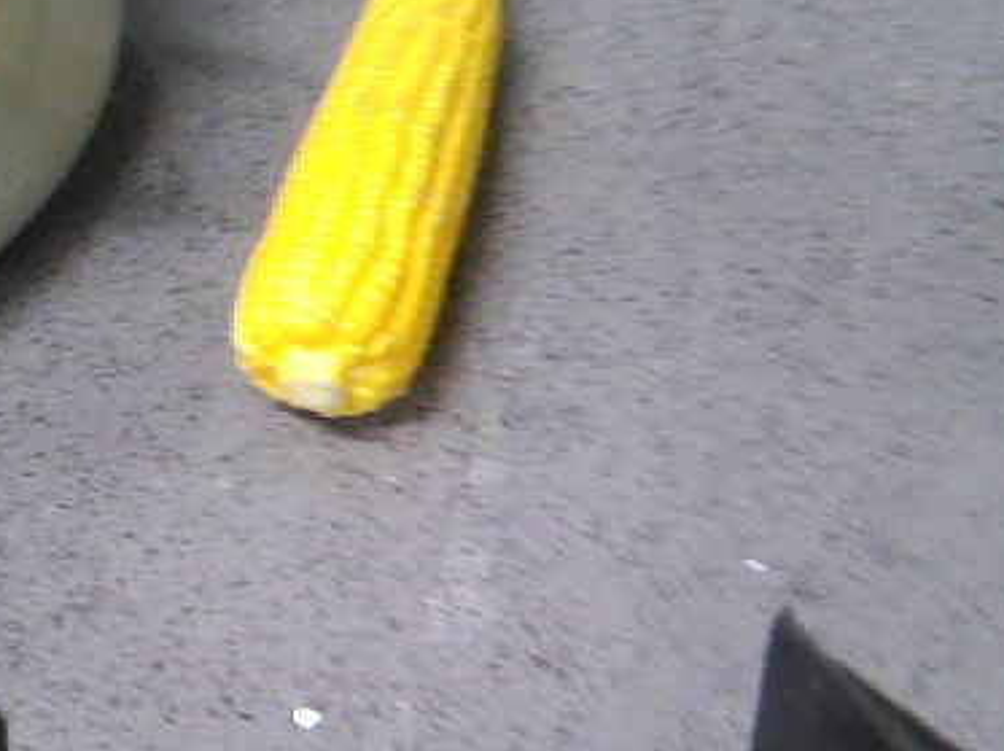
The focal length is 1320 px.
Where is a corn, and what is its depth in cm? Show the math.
Position in the image: (343, 289)
Opposite edges: (305, 138), (468, 193)
Span in pixels = √((468 - 305)² + (193 - 138)²) = 172 px
Actual span ≈ 4.6 cm
Depth = focal length · actual span / span in pixels = 1320 · 4.6 / 172 = 35.3 cm
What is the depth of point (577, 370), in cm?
35.5
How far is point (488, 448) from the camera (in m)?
0.346
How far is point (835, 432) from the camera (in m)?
0.334
